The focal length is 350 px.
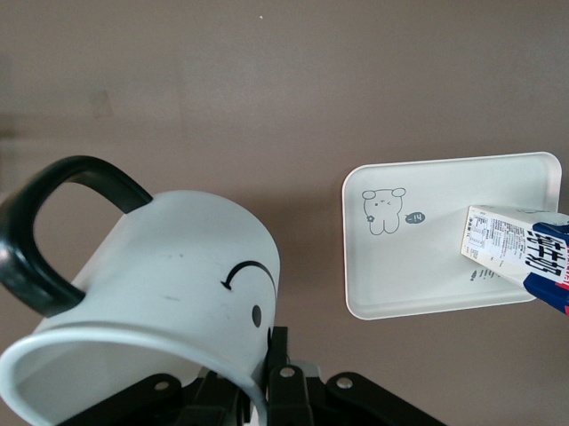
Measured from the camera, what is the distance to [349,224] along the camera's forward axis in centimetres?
46.1

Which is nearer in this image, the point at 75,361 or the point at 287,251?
the point at 75,361

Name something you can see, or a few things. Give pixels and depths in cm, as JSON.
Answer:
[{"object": "cup", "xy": [170, 284], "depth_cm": 11.6}]

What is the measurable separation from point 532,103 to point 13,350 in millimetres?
565

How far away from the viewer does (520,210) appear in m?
0.413

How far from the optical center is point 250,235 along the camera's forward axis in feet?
0.513

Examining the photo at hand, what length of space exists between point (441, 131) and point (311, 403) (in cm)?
42.7

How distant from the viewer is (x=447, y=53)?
1.399 feet

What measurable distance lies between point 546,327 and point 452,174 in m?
0.296

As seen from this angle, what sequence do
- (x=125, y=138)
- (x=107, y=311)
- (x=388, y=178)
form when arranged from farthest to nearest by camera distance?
(x=388, y=178) → (x=125, y=138) → (x=107, y=311)

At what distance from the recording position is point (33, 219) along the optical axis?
0.342 ft

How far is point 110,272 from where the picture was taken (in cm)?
12.0

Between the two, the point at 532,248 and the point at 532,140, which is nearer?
the point at 532,248

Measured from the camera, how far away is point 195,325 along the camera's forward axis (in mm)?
108

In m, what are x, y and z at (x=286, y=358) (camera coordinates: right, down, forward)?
(0.000, 0.054, 0.131)

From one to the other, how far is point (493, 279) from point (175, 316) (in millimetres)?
521

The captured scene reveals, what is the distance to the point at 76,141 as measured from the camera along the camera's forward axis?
0.412m

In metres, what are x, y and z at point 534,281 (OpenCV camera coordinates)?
(0.270, 0.071, 0.372)
